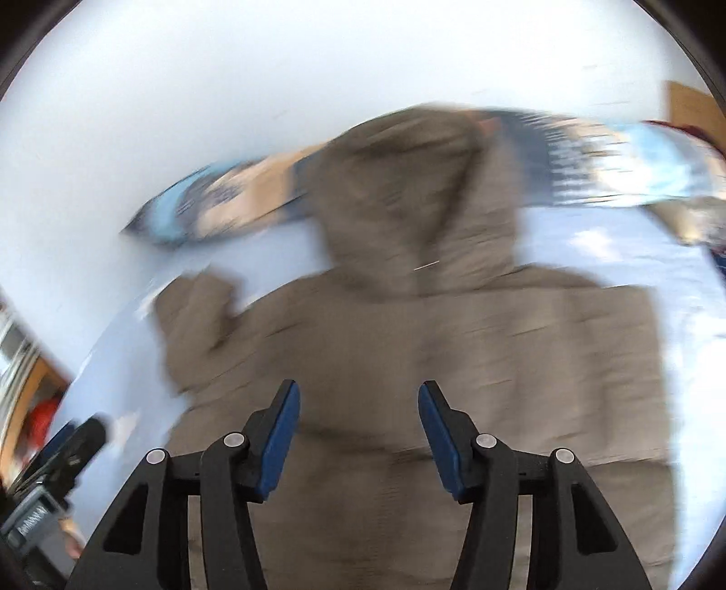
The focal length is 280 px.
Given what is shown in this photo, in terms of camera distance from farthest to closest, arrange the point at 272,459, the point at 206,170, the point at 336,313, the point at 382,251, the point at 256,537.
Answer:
the point at 206,170 > the point at 382,251 > the point at 336,313 > the point at 256,537 > the point at 272,459

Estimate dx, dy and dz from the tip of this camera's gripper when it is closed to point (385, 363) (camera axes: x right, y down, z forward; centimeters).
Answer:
(2.2, 0.5, 9.3)

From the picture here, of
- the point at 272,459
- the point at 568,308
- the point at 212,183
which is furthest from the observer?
the point at 212,183

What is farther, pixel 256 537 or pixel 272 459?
pixel 256 537

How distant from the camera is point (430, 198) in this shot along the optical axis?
1.175 ft

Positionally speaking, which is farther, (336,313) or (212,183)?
(212,183)

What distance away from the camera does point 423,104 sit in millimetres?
715

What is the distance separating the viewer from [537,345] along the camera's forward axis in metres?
0.188

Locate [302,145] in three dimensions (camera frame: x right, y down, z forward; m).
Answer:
(-0.213, -0.646, 0.927)

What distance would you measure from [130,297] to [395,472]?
3.138 feet

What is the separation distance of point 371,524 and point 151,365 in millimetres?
465

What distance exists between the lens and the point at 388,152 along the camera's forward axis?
31.3 centimetres

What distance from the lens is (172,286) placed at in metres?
0.542

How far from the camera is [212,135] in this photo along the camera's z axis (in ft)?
3.076

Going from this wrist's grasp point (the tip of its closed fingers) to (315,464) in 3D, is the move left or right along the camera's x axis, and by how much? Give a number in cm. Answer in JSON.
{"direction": "left", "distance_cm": 3.5}

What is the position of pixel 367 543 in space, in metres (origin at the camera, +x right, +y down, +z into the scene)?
(0.007, 0.156, 0.141)

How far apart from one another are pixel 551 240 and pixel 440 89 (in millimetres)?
678

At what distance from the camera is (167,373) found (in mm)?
281

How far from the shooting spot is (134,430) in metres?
0.304

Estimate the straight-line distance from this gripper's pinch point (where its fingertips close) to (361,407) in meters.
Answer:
0.086

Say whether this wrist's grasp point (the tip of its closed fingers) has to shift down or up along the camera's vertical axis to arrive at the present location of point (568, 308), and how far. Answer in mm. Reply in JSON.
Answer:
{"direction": "up", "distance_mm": 40}

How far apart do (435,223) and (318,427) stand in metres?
0.307

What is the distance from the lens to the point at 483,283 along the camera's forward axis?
11.45 inches

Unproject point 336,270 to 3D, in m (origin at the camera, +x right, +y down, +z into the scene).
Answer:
(-0.029, -0.057, 0.379)

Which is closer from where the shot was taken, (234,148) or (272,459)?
(272,459)

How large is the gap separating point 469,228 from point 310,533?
33.8 centimetres

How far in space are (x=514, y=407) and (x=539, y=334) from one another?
0.241ft
